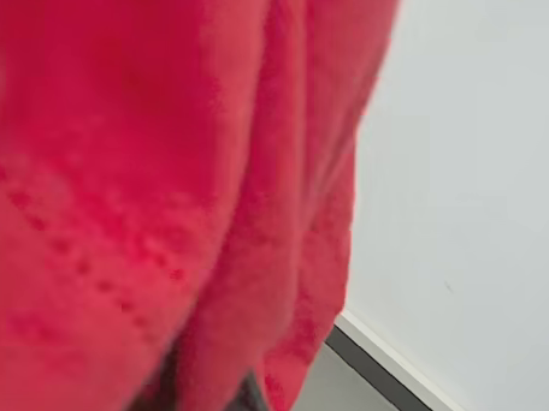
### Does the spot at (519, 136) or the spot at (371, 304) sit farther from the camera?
Measured from the camera, the farther of the spot at (519, 136) and the spot at (371, 304) is the spot at (371, 304).

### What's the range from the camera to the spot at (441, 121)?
From where the picture was taken, the spot at (441, 121) is about 69.7 centimeters away.

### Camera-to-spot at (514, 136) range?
The spot at (514, 136) appears at a camera distance of 64.2 centimeters.

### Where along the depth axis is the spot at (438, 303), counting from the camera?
From where the picture was taken, the spot at (438, 303) is about 73.8 centimeters away.

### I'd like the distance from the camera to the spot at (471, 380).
Looking through the camera, the spot at (471, 380) is about 72.4 centimeters away.

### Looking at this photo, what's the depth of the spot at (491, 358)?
Along the camera's viewing axis, the spot at (491, 358) is 69.8 centimeters out.

